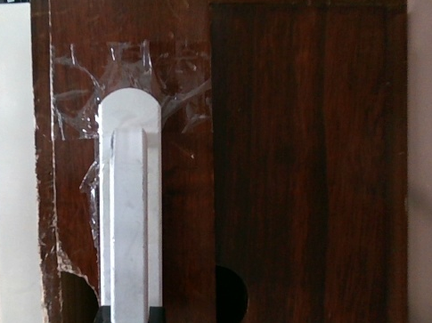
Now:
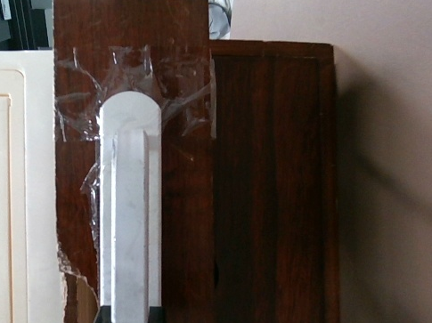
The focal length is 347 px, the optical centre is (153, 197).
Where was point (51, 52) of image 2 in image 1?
[22, 3]
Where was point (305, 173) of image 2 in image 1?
[365, 164]
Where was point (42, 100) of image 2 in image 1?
[12, 69]
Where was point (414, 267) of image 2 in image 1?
out of view
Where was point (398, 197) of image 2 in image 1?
out of view
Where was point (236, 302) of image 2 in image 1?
out of view
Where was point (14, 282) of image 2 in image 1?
out of view
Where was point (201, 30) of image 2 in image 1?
moved
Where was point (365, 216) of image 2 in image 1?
out of view
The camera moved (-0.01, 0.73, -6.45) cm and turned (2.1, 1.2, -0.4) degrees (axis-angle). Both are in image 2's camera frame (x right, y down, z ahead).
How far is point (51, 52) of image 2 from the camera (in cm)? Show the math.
Same point in image 1: (22, 3)
Lens distortion: small
Corrected for the turn = (22, 3) rotated by (-2.1, -1.2, 0.4) degrees = (18, 17)
Parallax in y = 17 − 52 = -35 px
Pixels from centre = 17 − 197 = -180 px
Depth = (focal length × move down − pixels from centre × move ahead) / parallax = (347 × 0.73 − (-180) × (-6.45)) / (-35) = (253.31 − 1161) / (-35) = -907.69 / (-35) = 25.9 cm
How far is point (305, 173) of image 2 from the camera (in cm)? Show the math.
Same point in image 1: (365, 164)
Lens distortion: small
Corrected for the turn = (365, 164) rotated by (-2.1, -1.2, 0.4) degrees = (355, 179)
Parallax in x = 355 − 305 = 50 px
Pixels from centre = 355 − 153 = 202 px
Depth = (focal length × move right − pixels from centre × move ahead) / parallax = (347 × (-0.01) − 202 × (-6.45)) / 50 = (-3.47 − (-1302.9)) / 50 = 1299.43 / 50 = 26.0 cm
